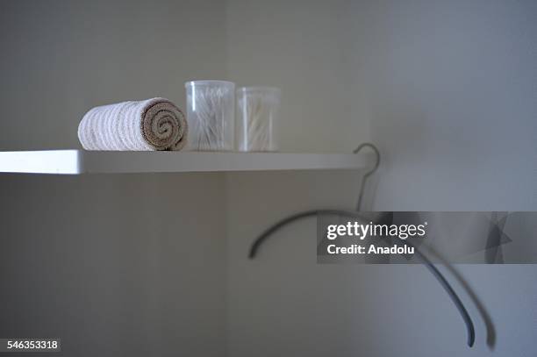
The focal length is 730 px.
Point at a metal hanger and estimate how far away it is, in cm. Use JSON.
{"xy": [383, 220], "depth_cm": 115.4}
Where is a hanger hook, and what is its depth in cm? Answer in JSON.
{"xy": [368, 172], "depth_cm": 116.6}
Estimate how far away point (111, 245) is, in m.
1.107
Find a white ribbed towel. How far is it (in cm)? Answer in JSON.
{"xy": [134, 126], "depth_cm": 87.3}
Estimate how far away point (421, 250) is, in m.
1.118
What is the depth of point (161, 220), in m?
1.185
